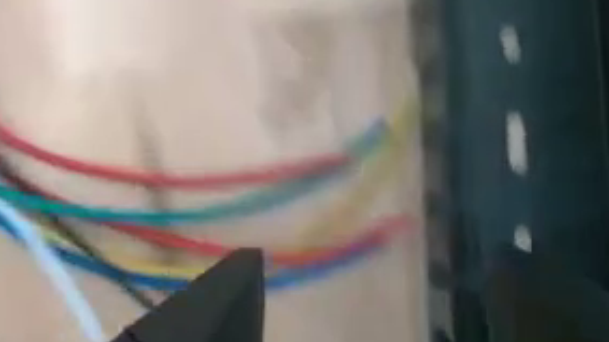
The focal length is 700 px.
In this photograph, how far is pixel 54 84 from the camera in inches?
6.81

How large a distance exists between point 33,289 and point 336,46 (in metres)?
0.095

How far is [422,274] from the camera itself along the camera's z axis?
17.0cm

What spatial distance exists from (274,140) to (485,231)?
0.055 metres

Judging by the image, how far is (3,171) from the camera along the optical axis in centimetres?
17.1

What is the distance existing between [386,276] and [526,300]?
0.082m

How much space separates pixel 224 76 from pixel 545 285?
0.348ft

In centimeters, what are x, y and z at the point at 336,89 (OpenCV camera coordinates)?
(0.8, -2.0, 17.4)

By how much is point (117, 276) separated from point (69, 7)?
68 millimetres

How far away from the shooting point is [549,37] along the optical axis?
0.168m

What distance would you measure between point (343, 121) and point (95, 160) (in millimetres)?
62

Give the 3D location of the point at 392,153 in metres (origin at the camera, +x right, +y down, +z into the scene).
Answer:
(0.022, -0.004, 0.173)

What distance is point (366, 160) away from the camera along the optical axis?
0.173 metres

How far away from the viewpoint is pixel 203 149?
0.172 metres

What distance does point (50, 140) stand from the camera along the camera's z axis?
0.564 ft

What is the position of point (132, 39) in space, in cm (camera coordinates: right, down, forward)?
(-4.3, -3.3, 17.4)

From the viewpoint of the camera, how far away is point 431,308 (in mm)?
167

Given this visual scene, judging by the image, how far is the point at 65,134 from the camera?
0.565 ft
